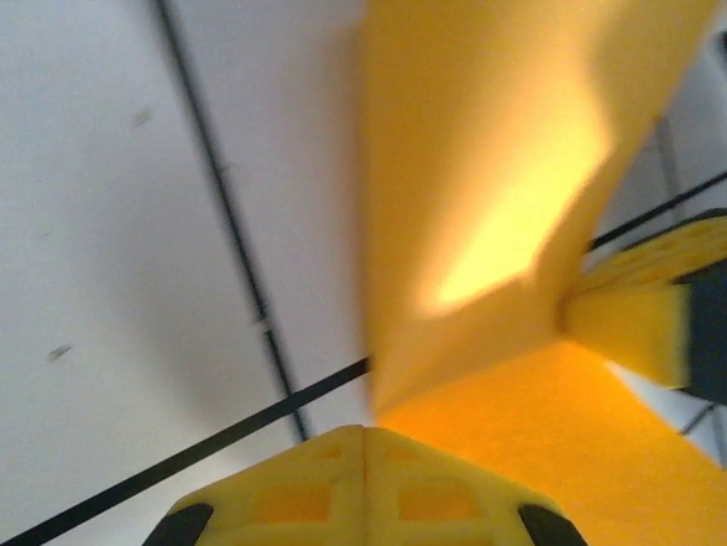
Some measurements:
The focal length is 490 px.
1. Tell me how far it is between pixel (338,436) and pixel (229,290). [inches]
1.7 inches.
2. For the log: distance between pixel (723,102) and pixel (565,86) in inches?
8.1 inches.
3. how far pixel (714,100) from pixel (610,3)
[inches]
7.6 inches.
